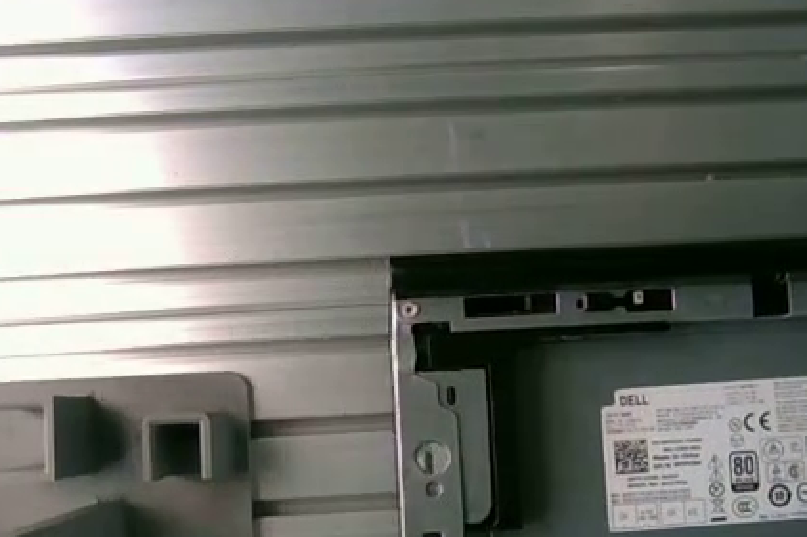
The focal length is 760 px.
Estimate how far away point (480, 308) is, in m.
0.216
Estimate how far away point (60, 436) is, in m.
0.340
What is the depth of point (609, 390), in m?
0.226
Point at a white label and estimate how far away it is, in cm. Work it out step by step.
Pixel: (741, 451)
Opposite edges: (726, 384), (735, 523)
Apparent size = sqrt((735 - 726)^2 + (523 - 384)^2) = 139 px
Actual size ≈ 4.2 cm
Depth = focal length * actual size / apparent size = 760 * 4.2 / 139 = 23.0 cm
